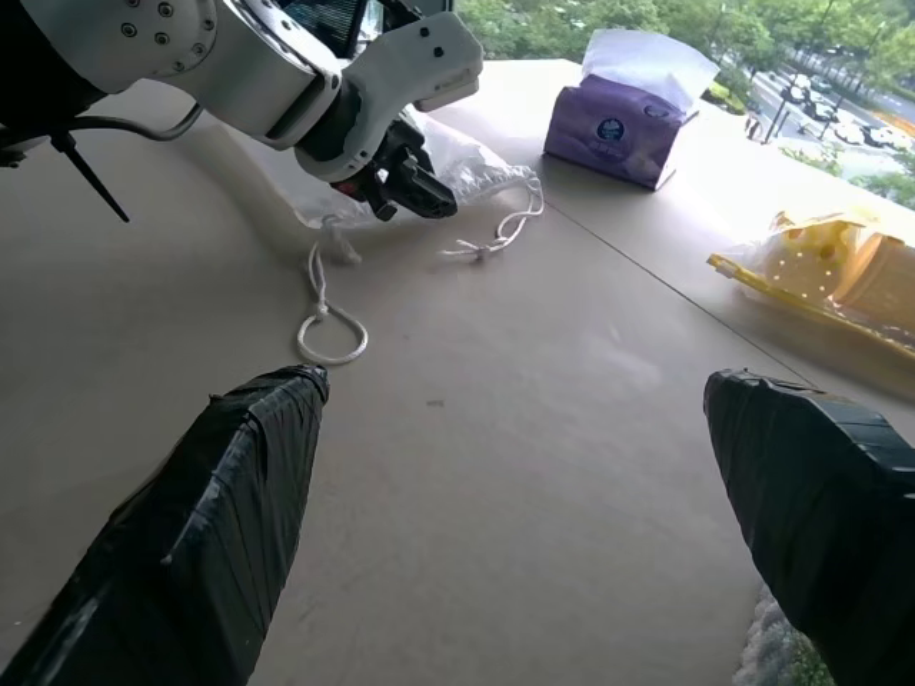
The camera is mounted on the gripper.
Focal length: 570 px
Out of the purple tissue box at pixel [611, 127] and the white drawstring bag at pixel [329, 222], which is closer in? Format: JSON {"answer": "white drawstring bag"}
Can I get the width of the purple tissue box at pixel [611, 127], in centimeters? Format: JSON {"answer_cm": 7.7}
